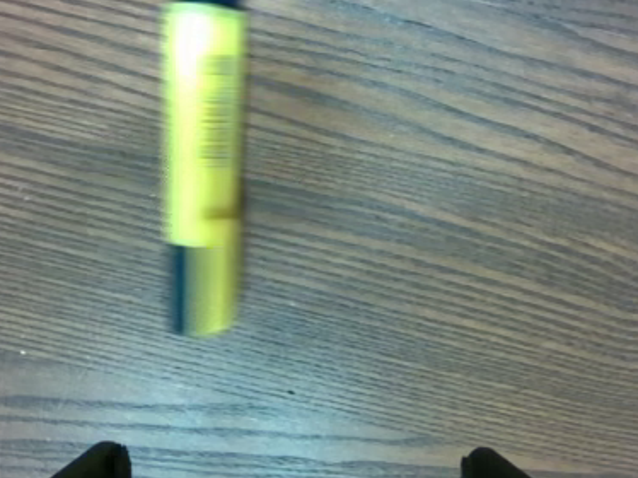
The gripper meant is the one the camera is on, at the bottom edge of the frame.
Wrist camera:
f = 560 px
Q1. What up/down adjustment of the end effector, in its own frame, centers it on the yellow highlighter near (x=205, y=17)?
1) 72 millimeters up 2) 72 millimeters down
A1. 1) 72 millimeters up

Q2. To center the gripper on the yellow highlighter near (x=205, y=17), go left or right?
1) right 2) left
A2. 2) left

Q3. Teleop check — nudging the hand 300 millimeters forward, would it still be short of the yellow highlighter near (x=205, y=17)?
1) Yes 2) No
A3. 2) No

